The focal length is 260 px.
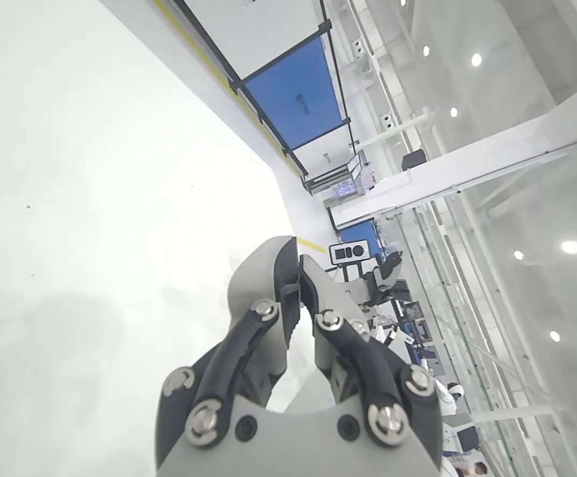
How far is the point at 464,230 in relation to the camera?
14.085 ft

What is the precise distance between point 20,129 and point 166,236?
0.142 m

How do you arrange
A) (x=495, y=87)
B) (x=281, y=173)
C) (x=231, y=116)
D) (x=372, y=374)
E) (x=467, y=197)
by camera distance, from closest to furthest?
(x=372, y=374) < (x=231, y=116) < (x=281, y=173) < (x=495, y=87) < (x=467, y=197)

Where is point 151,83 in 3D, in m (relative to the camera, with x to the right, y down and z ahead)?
(-0.192, -0.216, 0.356)

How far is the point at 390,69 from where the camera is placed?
15.286ft

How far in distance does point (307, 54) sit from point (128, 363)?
2.467 meters

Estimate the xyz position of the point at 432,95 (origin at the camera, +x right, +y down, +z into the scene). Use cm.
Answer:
(253.7, -250.2, 434.1)

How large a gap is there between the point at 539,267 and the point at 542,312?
0.685m

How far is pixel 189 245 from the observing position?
1.049ft

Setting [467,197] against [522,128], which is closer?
[522,128]

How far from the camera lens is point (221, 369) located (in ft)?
0.227

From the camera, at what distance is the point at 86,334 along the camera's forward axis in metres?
0.179

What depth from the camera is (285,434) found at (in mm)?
59

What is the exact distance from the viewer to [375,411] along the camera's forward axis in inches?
2.30

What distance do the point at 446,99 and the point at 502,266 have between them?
9.522 ft

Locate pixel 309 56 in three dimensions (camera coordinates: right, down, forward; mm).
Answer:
(173, -1488, 2078)

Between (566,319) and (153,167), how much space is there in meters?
4.673

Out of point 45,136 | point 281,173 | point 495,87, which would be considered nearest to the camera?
point 45,136

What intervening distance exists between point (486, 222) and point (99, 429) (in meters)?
5.243

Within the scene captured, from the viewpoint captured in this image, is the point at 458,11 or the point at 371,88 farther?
the point at 371,88

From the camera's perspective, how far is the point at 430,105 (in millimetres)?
4468

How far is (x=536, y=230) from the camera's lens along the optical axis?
3.121 meters
